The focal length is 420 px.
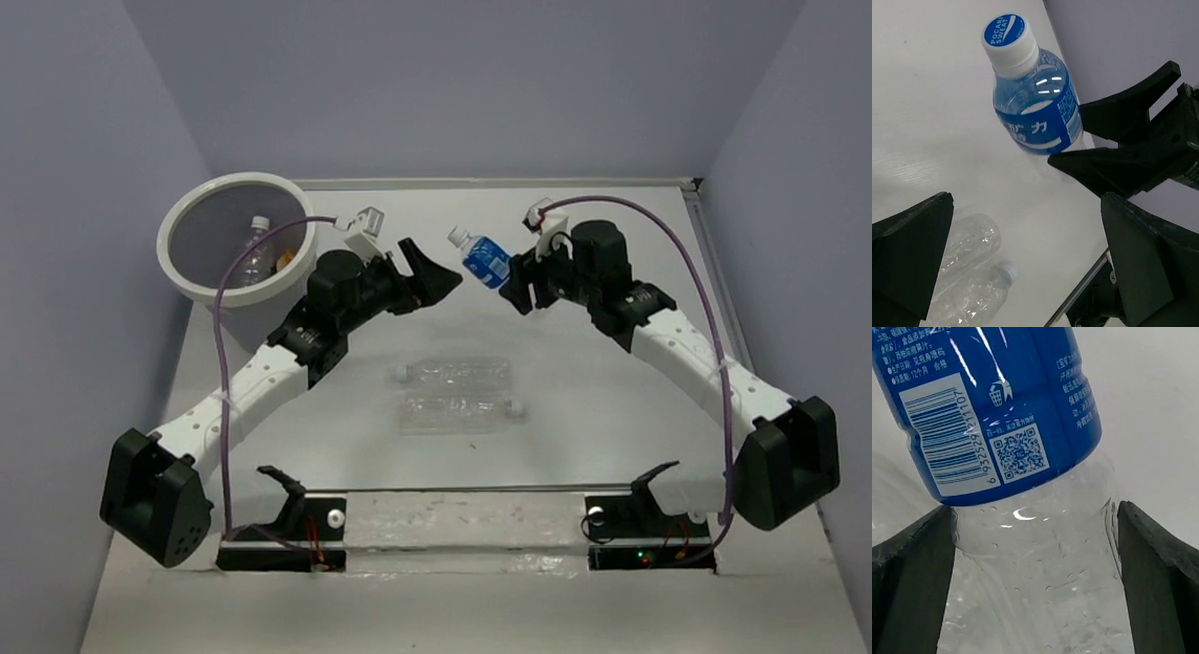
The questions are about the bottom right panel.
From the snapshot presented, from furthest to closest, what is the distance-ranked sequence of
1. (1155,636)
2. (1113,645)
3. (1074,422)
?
1. (1113,645)
2. (1074,422)
3. (1155,636)

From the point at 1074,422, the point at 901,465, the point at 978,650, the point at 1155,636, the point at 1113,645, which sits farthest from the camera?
the point at 901,465

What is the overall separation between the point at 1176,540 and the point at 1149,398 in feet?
0.88

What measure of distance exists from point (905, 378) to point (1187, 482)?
27.5 centimetres

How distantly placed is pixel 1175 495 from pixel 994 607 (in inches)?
6.62

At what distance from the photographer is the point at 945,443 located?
11.7 cm

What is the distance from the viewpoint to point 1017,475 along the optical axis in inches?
4.68

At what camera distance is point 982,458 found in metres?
0.12

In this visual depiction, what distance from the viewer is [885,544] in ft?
0.35

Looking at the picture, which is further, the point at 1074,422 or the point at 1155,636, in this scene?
the point at 1074,422

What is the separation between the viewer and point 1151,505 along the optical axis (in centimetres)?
33.6

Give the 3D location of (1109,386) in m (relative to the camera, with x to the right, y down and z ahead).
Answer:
(0.064, -0.091, 0.354)

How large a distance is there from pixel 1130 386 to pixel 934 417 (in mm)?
271

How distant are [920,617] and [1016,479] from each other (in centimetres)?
4.5

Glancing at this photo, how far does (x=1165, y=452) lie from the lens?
0.34m

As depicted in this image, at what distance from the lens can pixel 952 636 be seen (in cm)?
33.2

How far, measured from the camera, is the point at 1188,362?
0.35 meters

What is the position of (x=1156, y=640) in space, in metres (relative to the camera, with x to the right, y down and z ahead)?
(0.029, 0.035, 0.099)

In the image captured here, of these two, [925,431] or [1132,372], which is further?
[1132,372]

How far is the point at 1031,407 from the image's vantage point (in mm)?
114

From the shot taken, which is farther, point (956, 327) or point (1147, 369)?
point (1147, 369)

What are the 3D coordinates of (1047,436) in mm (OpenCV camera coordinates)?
(3, -15, 117)

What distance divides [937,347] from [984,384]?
0.01 m
